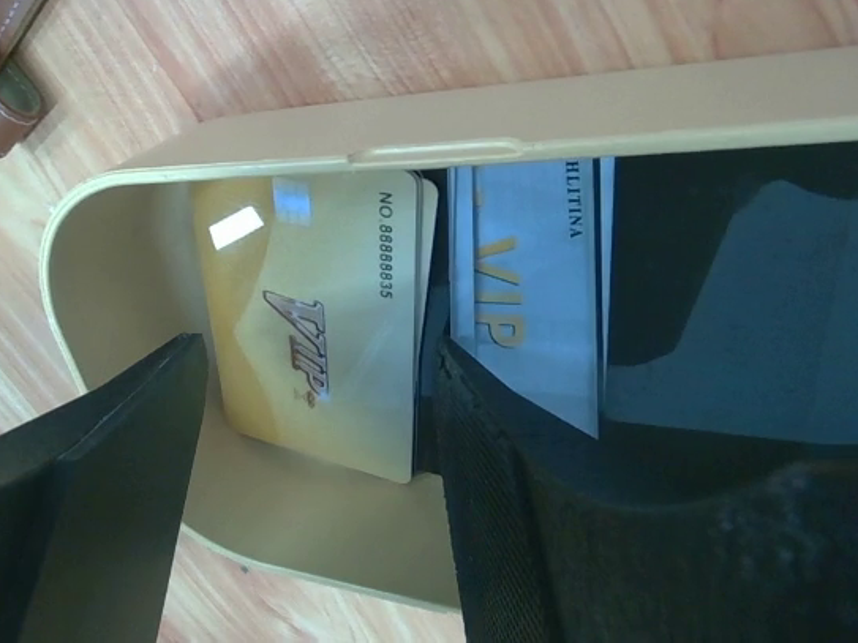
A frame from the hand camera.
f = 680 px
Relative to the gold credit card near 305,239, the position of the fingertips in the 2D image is lower.
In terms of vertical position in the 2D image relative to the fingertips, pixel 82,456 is further down.
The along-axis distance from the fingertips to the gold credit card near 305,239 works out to 1.3 centimetres.
